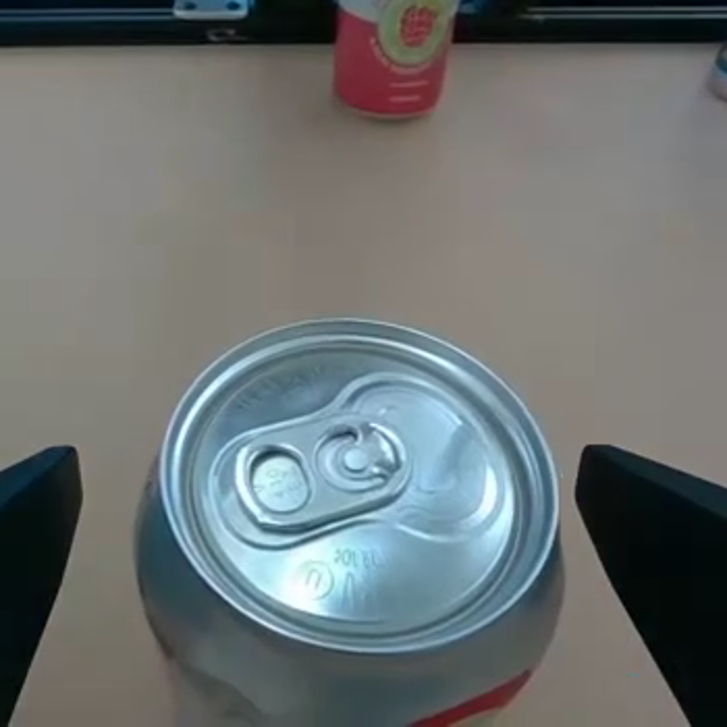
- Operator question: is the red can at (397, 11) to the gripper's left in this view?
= No.
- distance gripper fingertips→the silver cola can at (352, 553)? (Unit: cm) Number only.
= 2.3
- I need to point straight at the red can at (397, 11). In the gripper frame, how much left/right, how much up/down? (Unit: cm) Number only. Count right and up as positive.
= 6.0, 11.1
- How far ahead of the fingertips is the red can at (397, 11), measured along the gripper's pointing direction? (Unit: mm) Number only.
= 314
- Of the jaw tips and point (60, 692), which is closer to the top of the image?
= The jaw tips.
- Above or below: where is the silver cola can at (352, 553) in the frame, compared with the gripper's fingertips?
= Below.
